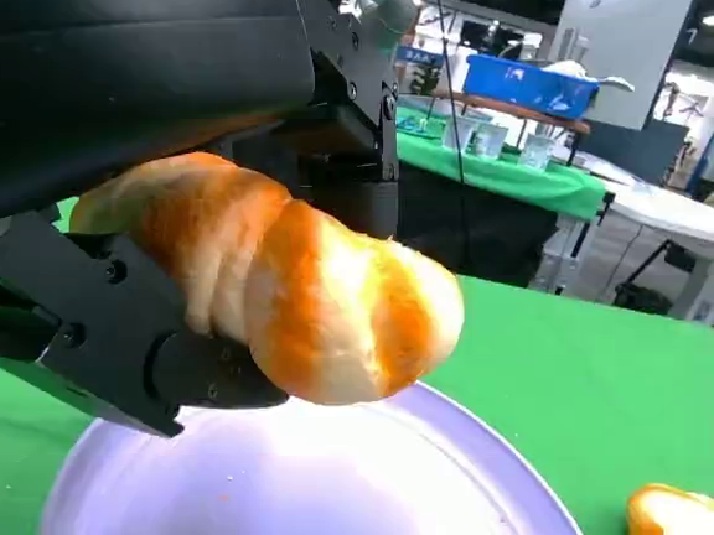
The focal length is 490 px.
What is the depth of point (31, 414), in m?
0.210
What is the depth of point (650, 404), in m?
0.333
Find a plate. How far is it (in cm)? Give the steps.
Location: (294, 486)
Edges: (66, 458), (523, 458)
Span in pixels = 523 - 66 = 457 px
Physical span: about 18.7 cm
Distance from the camera = focal length * physical span / span in pixels = 490 * 18.7 / 457 = 20.1 cm
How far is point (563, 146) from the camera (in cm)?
100.8
